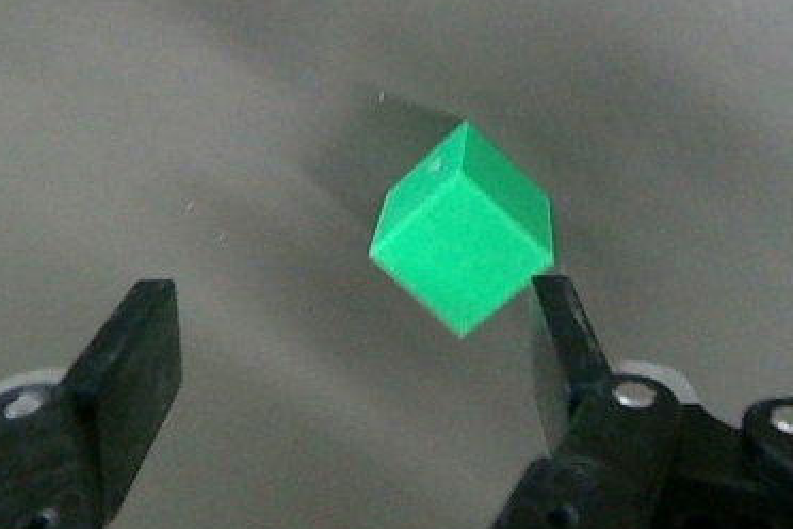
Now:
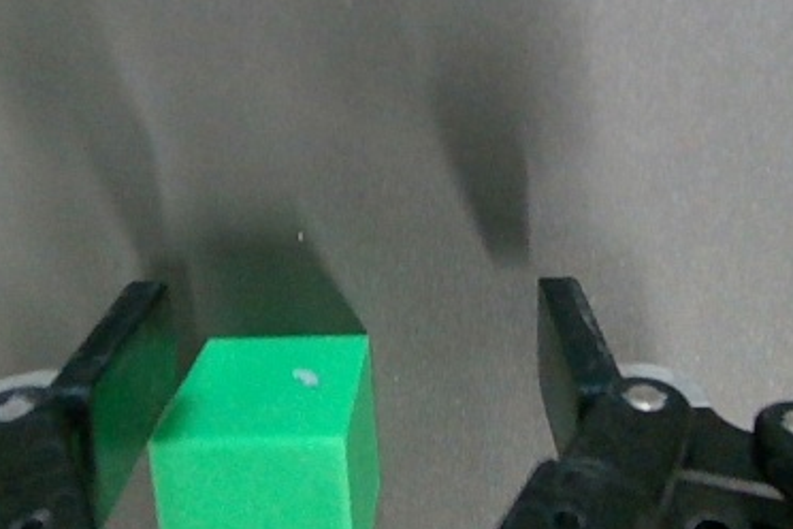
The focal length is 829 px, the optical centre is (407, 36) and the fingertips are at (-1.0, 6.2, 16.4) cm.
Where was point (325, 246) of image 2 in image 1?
[404, 94]
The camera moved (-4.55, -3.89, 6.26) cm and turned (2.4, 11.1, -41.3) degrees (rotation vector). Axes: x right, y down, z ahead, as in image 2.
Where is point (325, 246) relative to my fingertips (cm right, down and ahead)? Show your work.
Match in image 1: (404, 94)
Lens distortion: small
Corrected for the turn = (404, 94) rotated by (-2.4, -11.1, 41.3) degrees = (204, 54)
Parallax in y = 54 - 246 = -192 px
Pixels from centre = 54 - 36 = 18 px
Depth = (focal length × move down - pixels from centre × move ahead) / parallax = (829 × (-3.89) - 18 × 6.26) / (-192) = (-3224.81 - 112.68) / (-192) = -3337.49 / (-192) = 17.4 cm
Right of the camera = (x - centre x) × depth / focal length = (325 - 407) × 17.4 / 829 = -1.7 cm
Down from the camera = (y - centre y) × depth / focal length = (246 - 36) × 17.4 / 829 = 4.4 cm
From the fingertips = (right, down, depth) - fingertips = (-1.7, 4.4, 17.4) - (-1.0, 6.2, 16.4) = (-0.7, -1.8, 1.0) cm
Between the fingers? maybe
